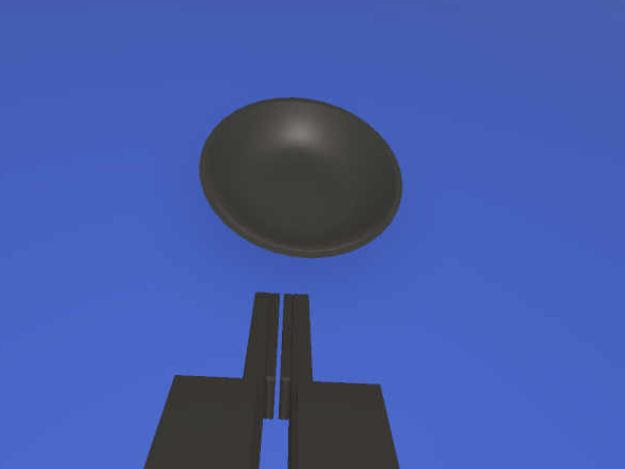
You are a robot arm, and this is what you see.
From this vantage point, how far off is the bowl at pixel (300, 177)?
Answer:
Estimated at 24.4 cm.
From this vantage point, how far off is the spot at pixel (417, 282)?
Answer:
Estimated at 22.7 cm.
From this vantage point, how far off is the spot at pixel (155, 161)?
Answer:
Estimated at 23.9 cm.
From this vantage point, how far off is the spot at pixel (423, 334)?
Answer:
Estimated at 21.3 cm.
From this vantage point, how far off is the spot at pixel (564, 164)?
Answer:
Estimated at 28.7 cm.
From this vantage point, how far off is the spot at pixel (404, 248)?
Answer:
Estimated at 23.6 cm.
